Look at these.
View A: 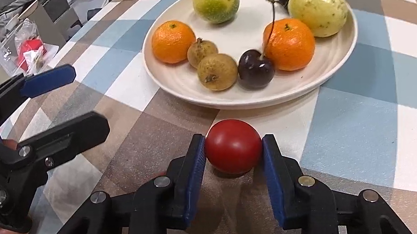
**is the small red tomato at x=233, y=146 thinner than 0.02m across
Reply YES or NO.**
NO

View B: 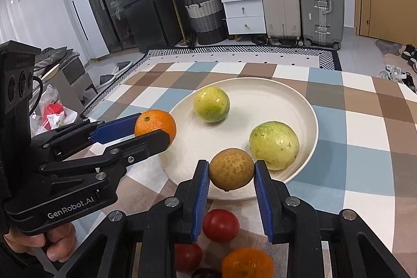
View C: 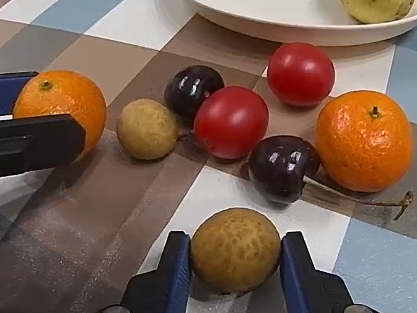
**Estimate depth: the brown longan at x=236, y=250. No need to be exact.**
0.11m

